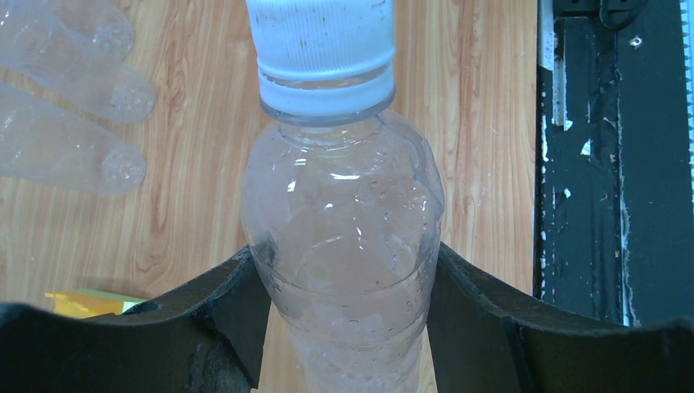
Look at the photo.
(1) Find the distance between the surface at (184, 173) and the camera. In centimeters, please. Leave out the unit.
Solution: 36.1
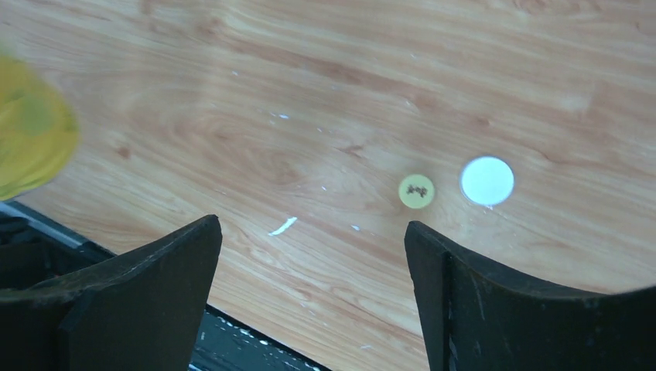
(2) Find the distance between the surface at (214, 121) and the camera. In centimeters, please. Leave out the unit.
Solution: 34.1
